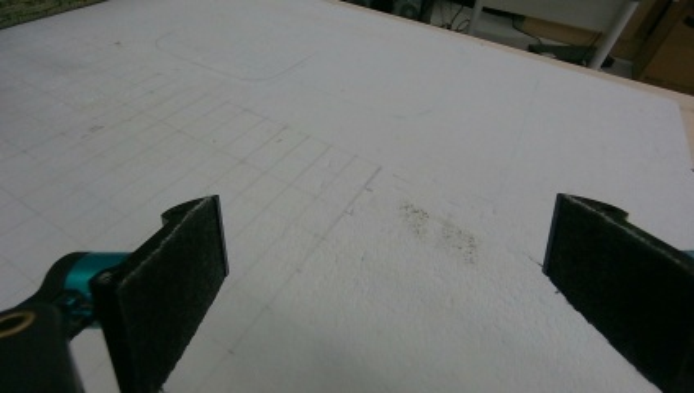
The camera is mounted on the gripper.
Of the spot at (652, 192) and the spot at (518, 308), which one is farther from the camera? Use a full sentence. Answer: Of the spot at (518, 308) and the spot at (652, 192), the one with the larger depth is the spot at (652, 192).
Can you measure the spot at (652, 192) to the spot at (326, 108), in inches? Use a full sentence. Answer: The spot at (326, 108) lies at a distance from the spot at (652, 192) of about 9.4 inches.
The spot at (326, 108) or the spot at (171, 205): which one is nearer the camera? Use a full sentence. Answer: The spot at (326, 108) and the spot at (171, 205) differ in depth, and the closer of them is the spot at (171, 205).
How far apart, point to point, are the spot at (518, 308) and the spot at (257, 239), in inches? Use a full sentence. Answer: The distance from the spot at (518, 308) to the spot at (257, 239) is 5.3 inches.
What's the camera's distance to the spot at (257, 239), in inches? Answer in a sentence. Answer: The camera's distance to the spot at (257, 239) comes out to 7.5 inches.
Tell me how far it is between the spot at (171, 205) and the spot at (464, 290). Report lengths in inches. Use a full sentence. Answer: The actual distance between the spot at (171, 205) and the spot at (464, 290) is close to 6.5 inches.
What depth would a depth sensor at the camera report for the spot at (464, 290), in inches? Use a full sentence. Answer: The photo places the spot at (464, 290) at a depth of 6.9 inches.
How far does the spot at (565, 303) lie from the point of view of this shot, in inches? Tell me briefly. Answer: The spot at (565, 303) is at a depth of 6.9 inches.
